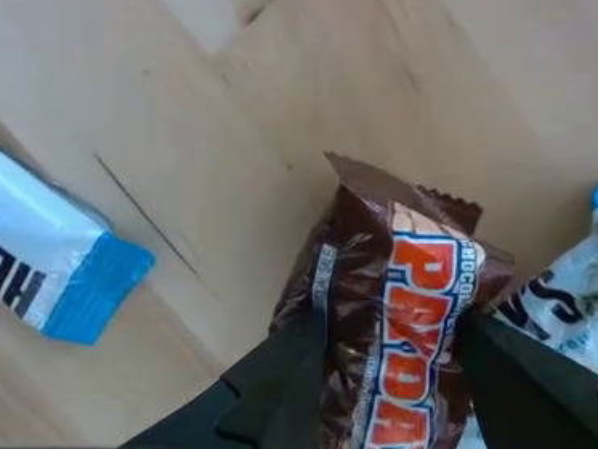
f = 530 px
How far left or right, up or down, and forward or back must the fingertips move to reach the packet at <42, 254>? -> In the tool frame, the packet at <42, 254> is offset from the fingertips by 7.9 centimeters left, 1.6 centimeters up and 0.9 centimeters forward.
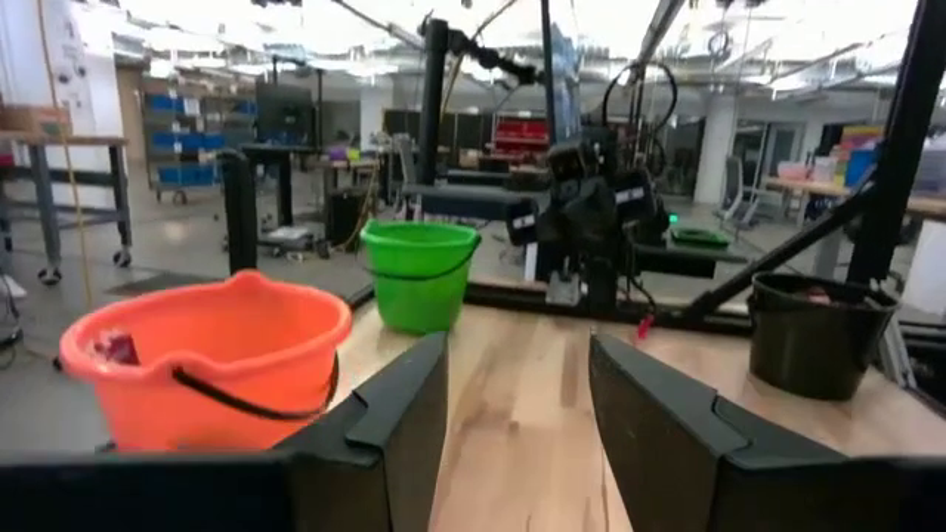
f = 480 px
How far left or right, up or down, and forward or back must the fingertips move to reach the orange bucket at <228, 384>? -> In the tool frame, the orange bucket is offset from the fingertips by 14.2 centimeters left, 8.7 centimeters down and 11.9 centimeters forward.
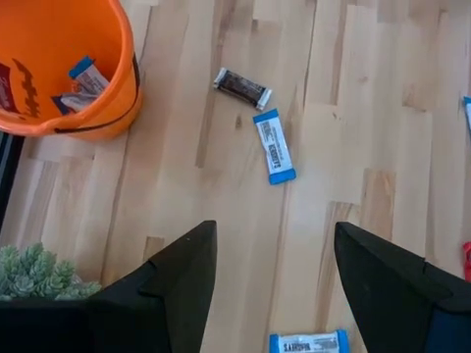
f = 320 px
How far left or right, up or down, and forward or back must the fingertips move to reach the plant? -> In the tool frame, the plant is offset from the fingertips by 22.6 centimeters left, 13.4 centimeters down and 15.6 centimeters forward.
